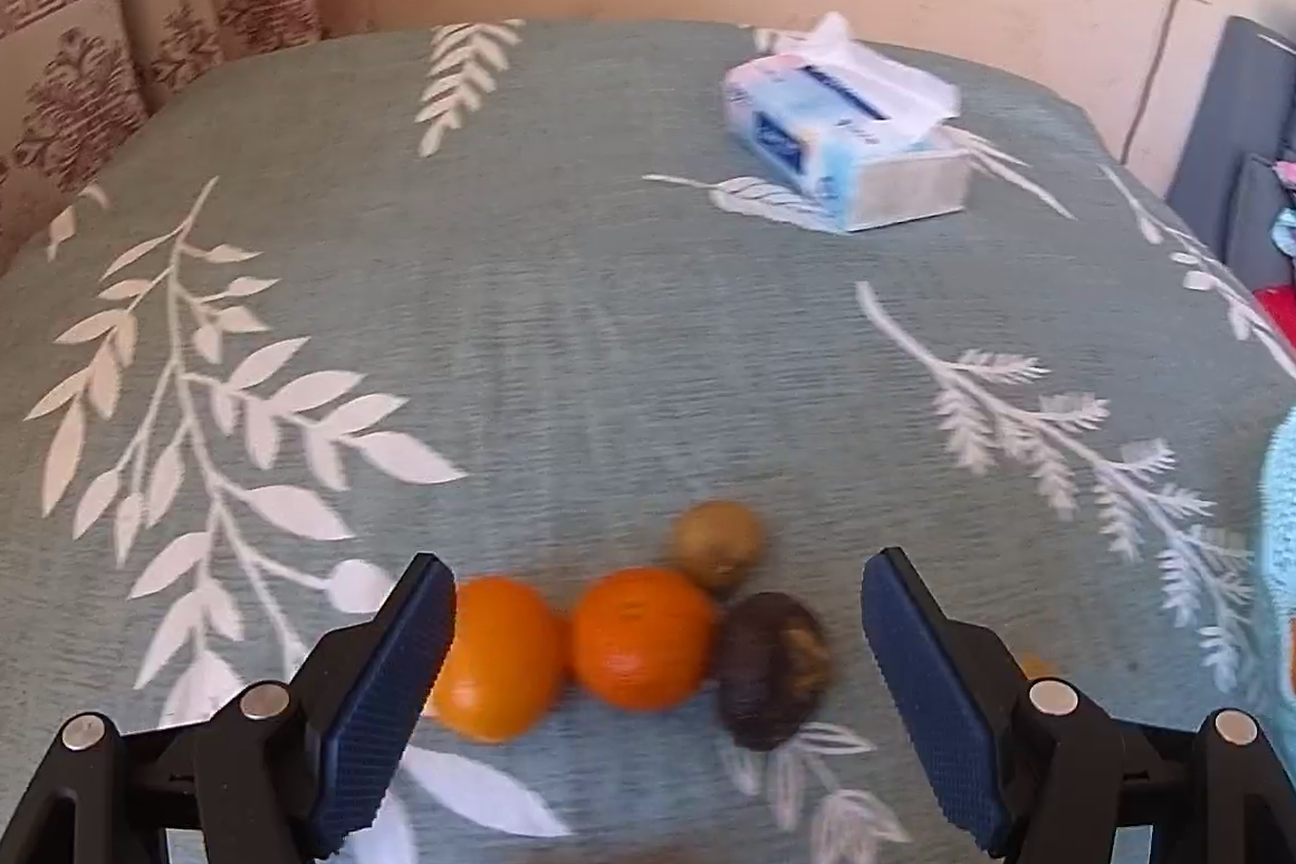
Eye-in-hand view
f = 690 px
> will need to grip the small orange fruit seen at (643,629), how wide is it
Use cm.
3.5 centimetres.
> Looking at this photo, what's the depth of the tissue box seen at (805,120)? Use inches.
13.2 inches.
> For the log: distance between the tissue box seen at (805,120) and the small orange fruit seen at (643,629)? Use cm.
27.4 centimetres.
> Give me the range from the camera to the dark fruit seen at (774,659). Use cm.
15.5 centimetres.
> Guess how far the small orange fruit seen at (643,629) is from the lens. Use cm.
16.3 centimetres.
